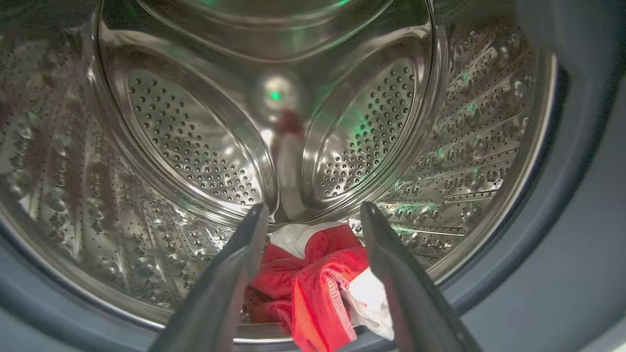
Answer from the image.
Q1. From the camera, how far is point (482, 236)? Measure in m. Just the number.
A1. 0.150

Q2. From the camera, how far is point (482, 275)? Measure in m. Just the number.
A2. 0.146

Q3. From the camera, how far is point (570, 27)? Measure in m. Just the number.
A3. 0.079

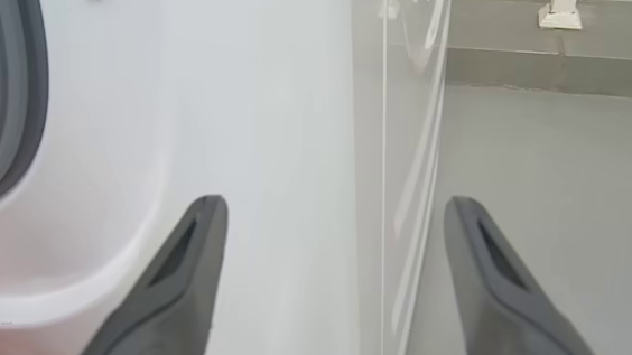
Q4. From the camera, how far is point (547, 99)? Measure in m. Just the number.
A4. 1.017

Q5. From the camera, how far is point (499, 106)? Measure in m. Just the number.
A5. 1.009

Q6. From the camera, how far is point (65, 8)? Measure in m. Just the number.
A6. 0.214

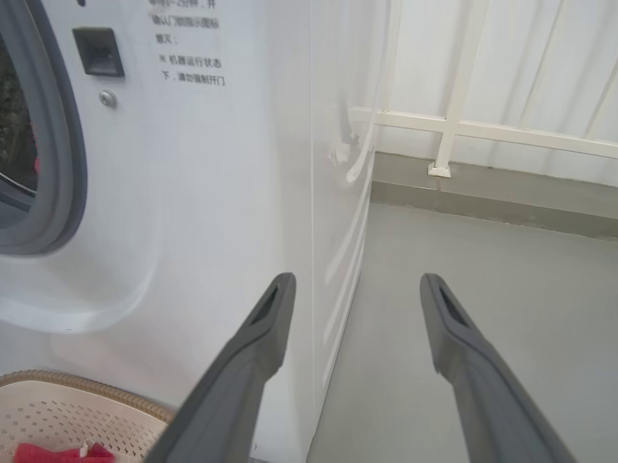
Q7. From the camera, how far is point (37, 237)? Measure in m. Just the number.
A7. 0.281

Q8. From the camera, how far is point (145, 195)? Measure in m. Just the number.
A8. 0.219

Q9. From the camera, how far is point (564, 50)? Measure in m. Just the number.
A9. 0.882

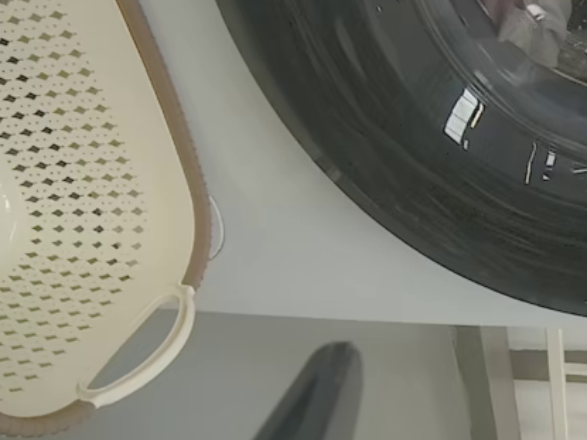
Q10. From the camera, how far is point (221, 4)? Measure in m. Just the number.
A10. 0.437

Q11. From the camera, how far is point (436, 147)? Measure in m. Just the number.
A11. 0.436

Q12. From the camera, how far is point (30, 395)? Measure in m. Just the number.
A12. 0.455

